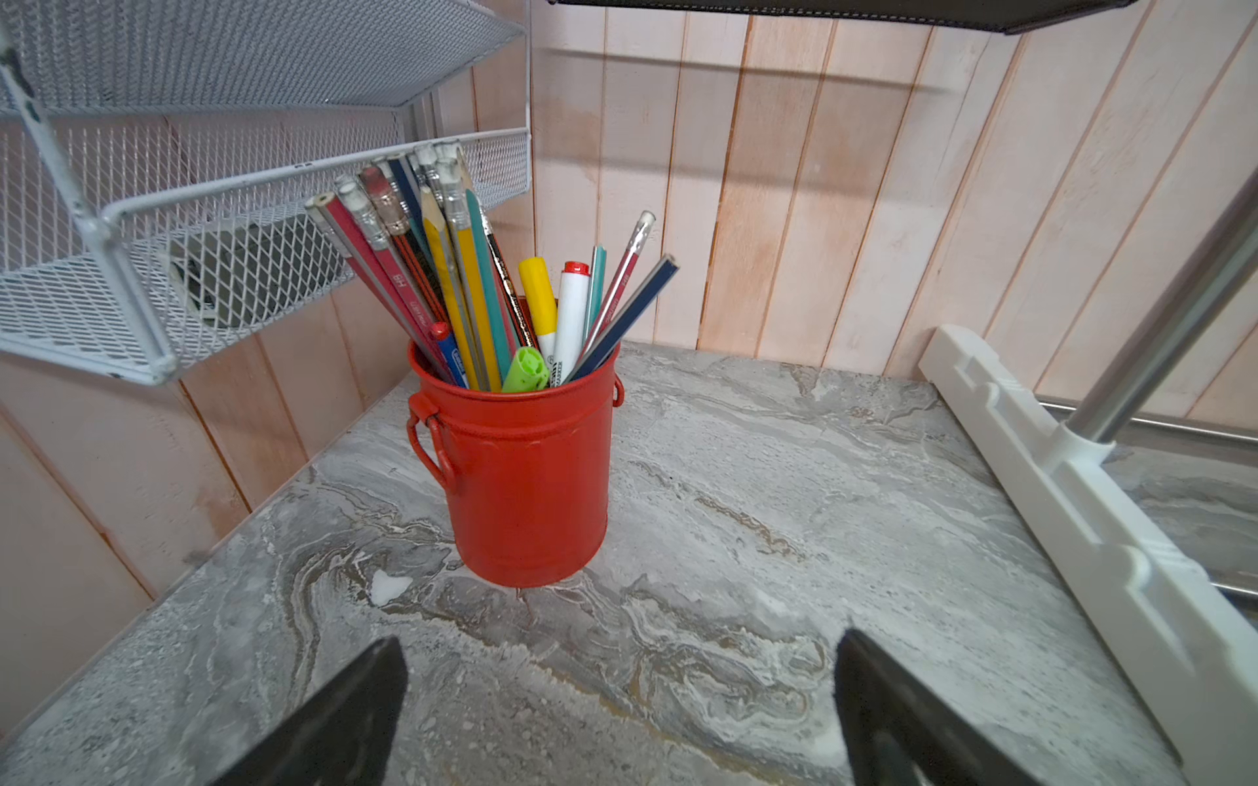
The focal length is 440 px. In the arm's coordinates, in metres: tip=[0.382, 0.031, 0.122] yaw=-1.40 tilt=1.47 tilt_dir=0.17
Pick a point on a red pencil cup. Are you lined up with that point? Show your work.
Red pencil cup: at (531, 476)
Where the gripper would land if lowered straight down: below the picture
Gap right in the picture ≈ -0.037 m
Gap up in the picture ≈ 0.094 m
Picture right, in the arm's axes = (cos(yaw), sin(yaw)) = (cos(-1.40), sin(-1.40)) = (0.170, -0.985)
Picture up, in the arm's axes = (-sin(yaw), cos(yaw)) = (0.985, 0.170)
Move = gap right × picture right + gap up × picture up = -0.037 × (0.170, -0.985) + 0.094 × (0.985, 0.170) = (0.086, 0.052) m
New position = tip + move = (0.382, 0.031) + (0.086, 0.052) = (0.468, 0.083) m
Length of the move = √(0.086² + 0.052²) = 0.100 m
Lined up (within 0.02 m)? 0.100 ≥ 0.02, so no
